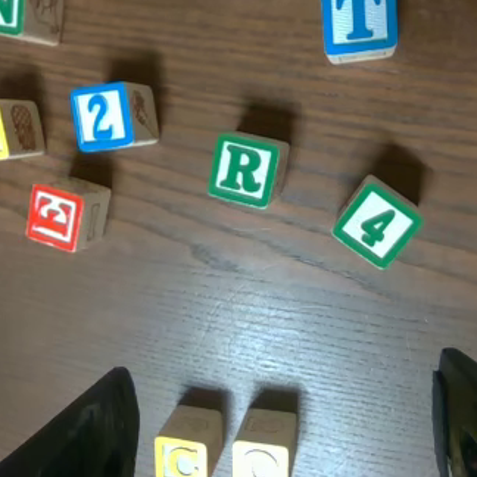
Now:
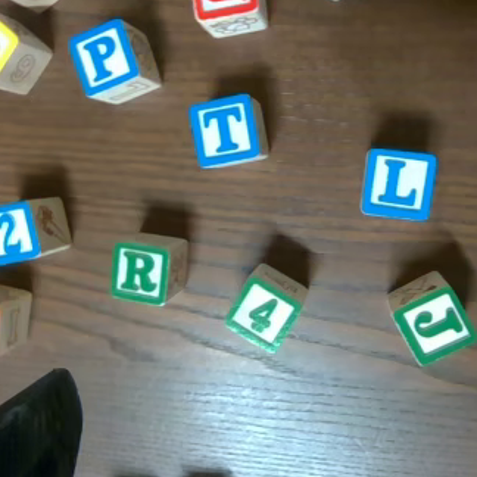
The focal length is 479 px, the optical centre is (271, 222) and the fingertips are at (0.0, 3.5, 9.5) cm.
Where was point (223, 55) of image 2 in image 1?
out of view
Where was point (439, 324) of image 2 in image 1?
out of view
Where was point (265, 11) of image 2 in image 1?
out of view
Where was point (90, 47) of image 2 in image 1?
out of view
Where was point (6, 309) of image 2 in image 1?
[89, 202]
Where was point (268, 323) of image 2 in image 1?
[382, 236]
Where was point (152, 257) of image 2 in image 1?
[259, 154]
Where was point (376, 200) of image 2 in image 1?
out of view
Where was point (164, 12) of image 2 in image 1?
out of view
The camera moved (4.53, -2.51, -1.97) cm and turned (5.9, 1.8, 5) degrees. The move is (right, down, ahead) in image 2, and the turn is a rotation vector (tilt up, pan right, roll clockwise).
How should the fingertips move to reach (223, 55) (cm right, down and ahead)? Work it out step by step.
Same point in image 1: out of view, so can't triangulate
Estimated depth ≈ 25.1 cm
Right of the camera = (x - centre x) · depth / focal length = (223 - 271) · 25.1 / 479 = -2.5 cm
Down from the camera = (y - centre y) · depth / focal length = (55 - 222) · 25.1 / 479 = -8.8 cm
Offset = (right, down, depth) - fingertips = (-2.5, -8.8, 25.1) - (0.0, 3.5, 9.5) = (-2.5, -12.3, 15.6) cm
Between the fingers? no
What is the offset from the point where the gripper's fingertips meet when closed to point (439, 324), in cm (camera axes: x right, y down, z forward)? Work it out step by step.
Same point in image 1: out of view, so can't triangulate
Estimated depth ≈ 22.0 cm
Right of the camera = (x - centre x) · depth / focal length = (439 - 271) · 22.0 / 479 = 7.7 cm
Down from the camera = (y - centre y) · depth / focal length = (324 - 222) · 22.0 / 479 = 4.7 cm
Offset = (right, down, depth) - fingertips = (7.7, 4.7, 22.0) - (0.0, 3.5, 9.5) = (7.7, 1.2, 12.5) cm
Between the fingers? no
